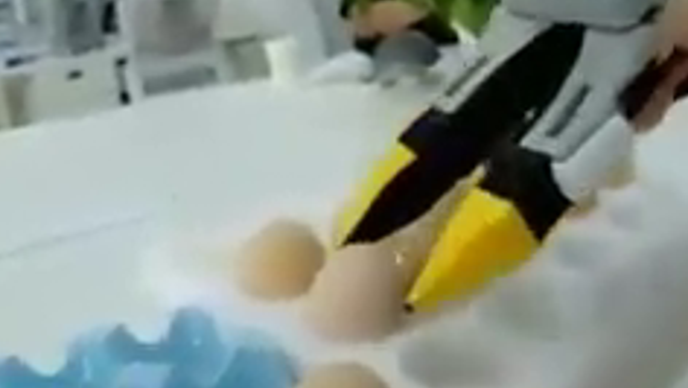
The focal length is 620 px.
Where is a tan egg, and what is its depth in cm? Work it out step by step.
Location: (278, 261)
Edge pixels: (249, 294), (313, 230)
Size in pixels = sqrt((313 - 249)**2 + (294 - 230)**2) = 91 px
True size ~ 4.2 cm
Distance from the camera = focal length * true size / size in pixels = 620 * 4.2 / 91 = 28.6 cm
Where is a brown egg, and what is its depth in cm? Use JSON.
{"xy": [357, 301], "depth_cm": 22.7}
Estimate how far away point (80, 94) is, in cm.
274.3
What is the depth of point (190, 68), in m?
3.092
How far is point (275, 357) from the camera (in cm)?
21.6
